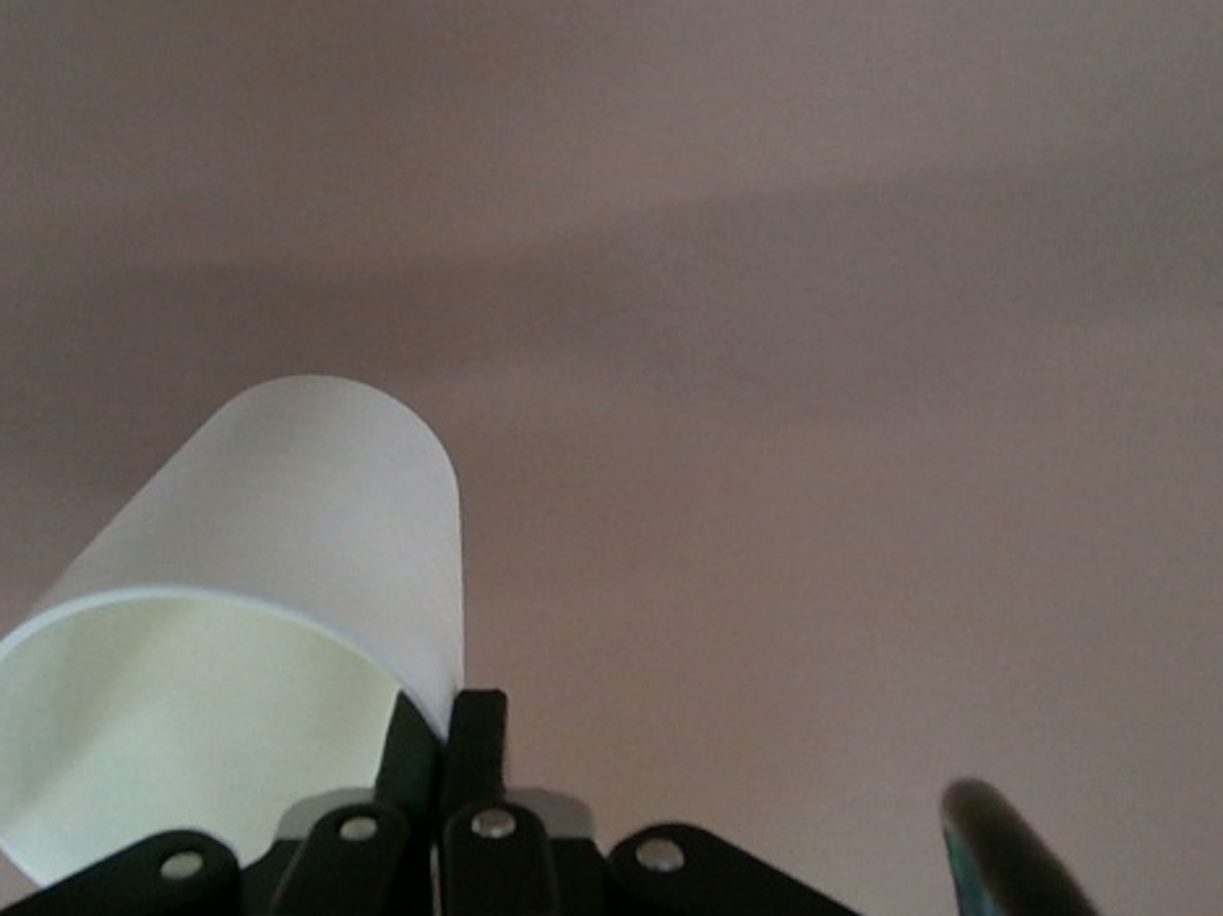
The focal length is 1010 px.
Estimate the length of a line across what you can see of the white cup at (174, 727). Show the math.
Real size ≈ 9.8 cm
Opposite edges: (29, 873), (444, 458)
Apparent size = √((444 - 29)² + (873 - 458)²) = 587 px
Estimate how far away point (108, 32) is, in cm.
25.9
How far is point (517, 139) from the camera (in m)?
0.271
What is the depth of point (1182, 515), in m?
0.328
